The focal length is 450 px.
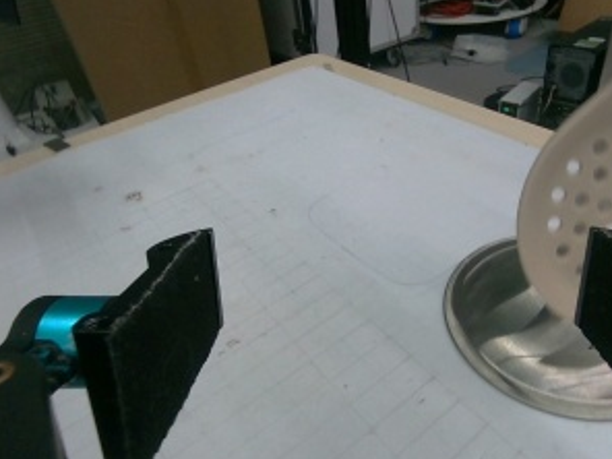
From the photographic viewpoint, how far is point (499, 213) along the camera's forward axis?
35.7 centimetres

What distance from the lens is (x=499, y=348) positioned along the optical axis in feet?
0.838

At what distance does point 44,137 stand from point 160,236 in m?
1.966

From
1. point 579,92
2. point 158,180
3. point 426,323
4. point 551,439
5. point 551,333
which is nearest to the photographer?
point 551,439

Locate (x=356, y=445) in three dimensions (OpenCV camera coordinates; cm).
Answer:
(2.7, 11.3, 23.2)

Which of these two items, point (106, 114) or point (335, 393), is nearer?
point (335, 393)

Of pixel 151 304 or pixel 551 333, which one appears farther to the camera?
pixel 551 333

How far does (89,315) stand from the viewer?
0.070 meters

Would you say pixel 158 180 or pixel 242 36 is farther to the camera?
pixel 242 36

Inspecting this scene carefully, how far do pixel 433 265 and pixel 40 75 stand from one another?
2832mm

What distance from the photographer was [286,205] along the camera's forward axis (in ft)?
1.367

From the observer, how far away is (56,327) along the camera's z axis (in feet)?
0.244

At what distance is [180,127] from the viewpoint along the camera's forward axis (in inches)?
23.43

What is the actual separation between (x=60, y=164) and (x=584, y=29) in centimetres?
169.7

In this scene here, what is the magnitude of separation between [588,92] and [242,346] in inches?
61.92

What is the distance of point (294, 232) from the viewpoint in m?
0.383

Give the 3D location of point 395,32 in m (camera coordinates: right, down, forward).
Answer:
(0.480, -1.047, 2.354)

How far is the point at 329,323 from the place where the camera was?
299 millimetres

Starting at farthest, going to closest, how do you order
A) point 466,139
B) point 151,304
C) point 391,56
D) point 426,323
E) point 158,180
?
point 391,56
point 158,180
point 466,139
point 426,323
point 151,304

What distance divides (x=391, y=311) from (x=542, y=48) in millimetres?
2628

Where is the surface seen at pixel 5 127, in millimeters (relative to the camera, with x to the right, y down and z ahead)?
(-1263, -431, 2032)

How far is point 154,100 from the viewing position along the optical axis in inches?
76.89

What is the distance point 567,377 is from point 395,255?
145 millimetres
